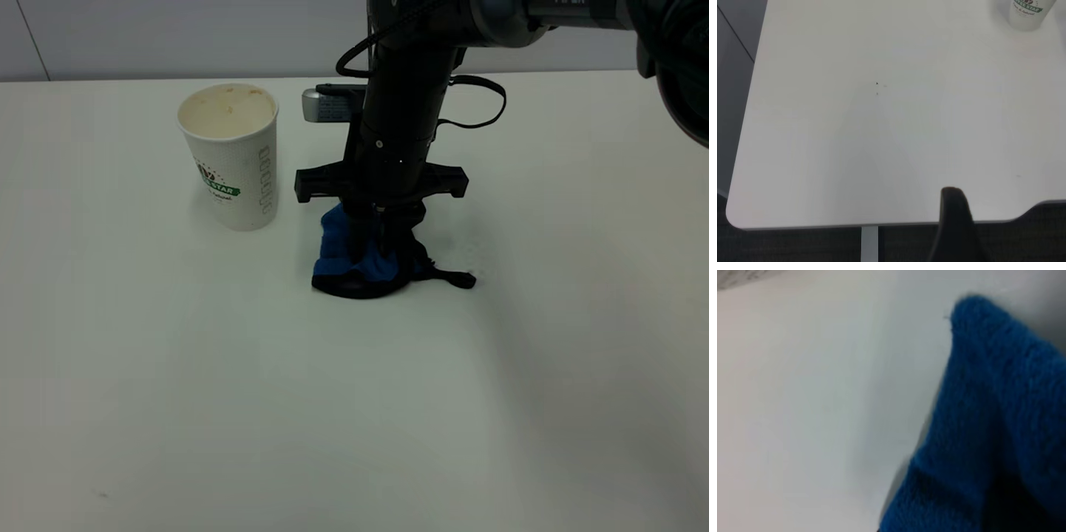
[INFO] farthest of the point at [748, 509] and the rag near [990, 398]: The point at [748, 509].
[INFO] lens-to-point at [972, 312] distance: 12.0 cm.
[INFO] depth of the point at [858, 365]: 13.5 cm.
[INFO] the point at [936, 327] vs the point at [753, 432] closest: The point at [936, 327].
